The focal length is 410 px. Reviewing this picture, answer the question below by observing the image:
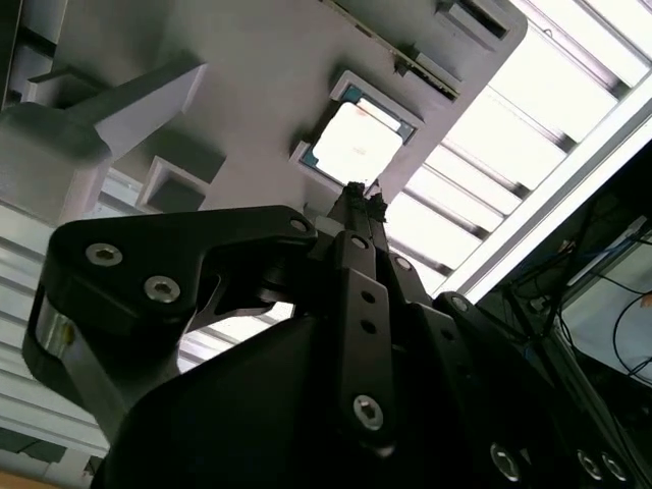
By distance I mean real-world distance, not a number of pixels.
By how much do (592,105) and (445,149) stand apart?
0.090 metres

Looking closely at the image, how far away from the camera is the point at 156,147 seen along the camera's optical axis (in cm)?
25.7

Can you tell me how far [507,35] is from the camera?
0.647ft

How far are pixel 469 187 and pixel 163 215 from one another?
0.756ft

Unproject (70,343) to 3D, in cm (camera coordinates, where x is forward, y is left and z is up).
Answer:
(7.5, 4.7, -1.9)

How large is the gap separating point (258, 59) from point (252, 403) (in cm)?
21.1

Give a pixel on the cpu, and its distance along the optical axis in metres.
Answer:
(359, 144), 0.239 metres

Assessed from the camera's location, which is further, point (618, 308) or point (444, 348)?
point (618, 308)

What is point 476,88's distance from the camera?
0.766 ft

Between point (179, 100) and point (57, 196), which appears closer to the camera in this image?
point (57, 196)

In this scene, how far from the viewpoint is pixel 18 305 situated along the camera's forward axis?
34.0 centimetres

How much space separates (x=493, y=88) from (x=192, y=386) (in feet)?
0.801

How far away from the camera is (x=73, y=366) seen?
75 millimetres

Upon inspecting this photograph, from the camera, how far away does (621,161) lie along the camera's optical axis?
263 millimetres

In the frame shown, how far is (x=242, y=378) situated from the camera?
0.068 m

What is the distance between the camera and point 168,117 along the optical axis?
0.216 m

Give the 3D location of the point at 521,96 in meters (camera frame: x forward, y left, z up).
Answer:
(0.243, -0.119, 0.089)

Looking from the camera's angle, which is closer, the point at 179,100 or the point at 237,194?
the point at 179,100
